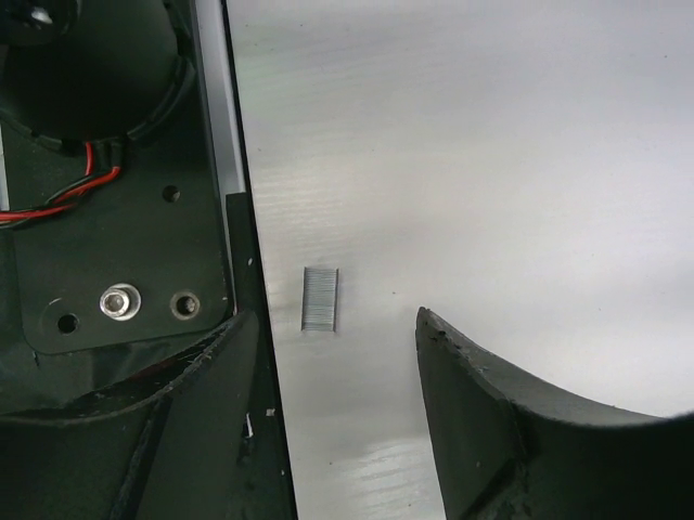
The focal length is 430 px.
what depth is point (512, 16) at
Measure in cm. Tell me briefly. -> From the lens, point (512, 16) is about 17.8 centimeters away.
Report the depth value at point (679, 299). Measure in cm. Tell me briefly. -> Point (679, 299) sits 17.3 centimeters from the camera.
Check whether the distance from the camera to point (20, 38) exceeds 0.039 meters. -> yes
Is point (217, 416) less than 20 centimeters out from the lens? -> yes
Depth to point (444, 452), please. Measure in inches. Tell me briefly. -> The range from the camera to point (444, 452) is 4.2 inches.
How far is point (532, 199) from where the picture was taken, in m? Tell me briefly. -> From the viewpoint of this photo, point (532, 199) is 0.172 meters away.
